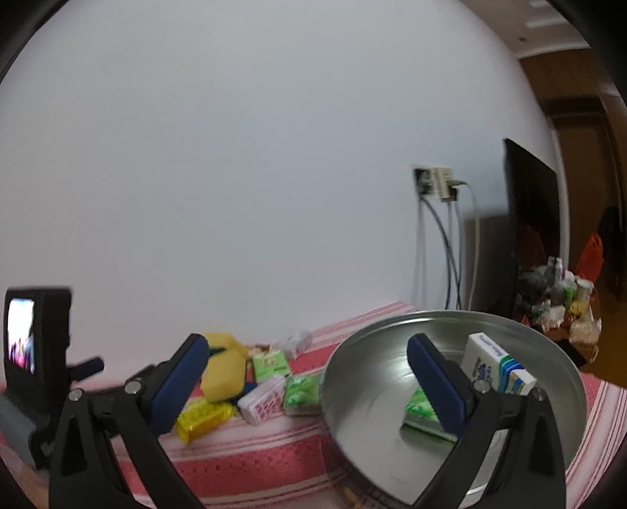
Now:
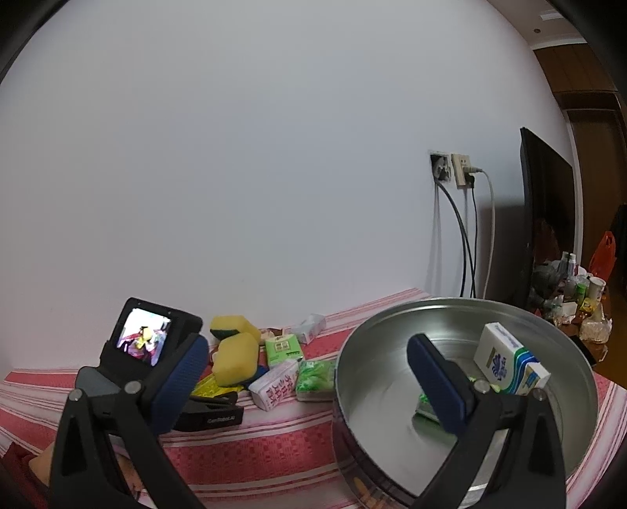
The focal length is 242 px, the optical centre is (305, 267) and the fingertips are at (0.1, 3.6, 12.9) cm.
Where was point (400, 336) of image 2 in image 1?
[386, 349]
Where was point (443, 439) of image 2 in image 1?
[431, 447]
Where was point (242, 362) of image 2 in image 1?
[230, 378]
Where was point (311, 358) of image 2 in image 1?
[298, 373]
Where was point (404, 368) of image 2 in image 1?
[391, 380]
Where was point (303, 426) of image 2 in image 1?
[292, 440]
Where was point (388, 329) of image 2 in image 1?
[374, 343]
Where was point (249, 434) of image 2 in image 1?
[239, 448]
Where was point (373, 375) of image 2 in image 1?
[359, 388]
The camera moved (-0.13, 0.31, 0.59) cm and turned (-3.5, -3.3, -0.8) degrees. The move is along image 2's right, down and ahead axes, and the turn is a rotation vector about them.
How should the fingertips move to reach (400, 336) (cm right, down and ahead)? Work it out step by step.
In image 1: (386, 349)
Lens distortion: small
Corrected for the turn = (386, 349) rotated by (3.5, 3.3, 0.8) degrees = (399, 336)
Shift in x = 399 − 400 = -1 px, too small to triangulate
Estimated depth ≈ 25.5 cm
Right of the camera ≈ 10.9 cm
Down from the camera ≈ 8.0 cm
Offset = (right, down, depth) − fingertips = (10.9, 8.0, 25.5) − (0.1, 3.6, 12.9) = (10.8, 4.4, 12.6) cm
Is that point where the fingertips would close? no
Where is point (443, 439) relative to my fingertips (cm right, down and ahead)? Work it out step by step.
In image 1: (431, 447)
Lens distortion: too large to triangulate
Estimated depth ≈ 14.5 cm
Right of the camera ≈ 12.1 cm
Down from the camera ≈ 15.1 cm
Offset = (right, down, depth) − fingertips = (12.1, 15.1, 14.5) − (0.1, 3.6, 12.9) = (12.0, 11.5, 1.6) cm
Is that point where the fingertips would close? no
